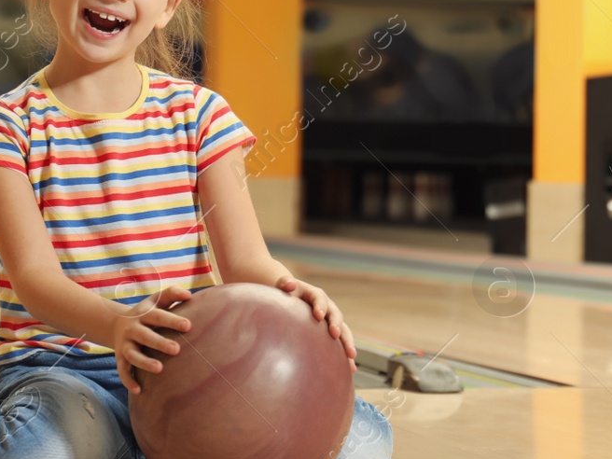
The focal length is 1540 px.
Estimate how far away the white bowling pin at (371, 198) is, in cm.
1233.6
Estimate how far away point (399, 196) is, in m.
12.285
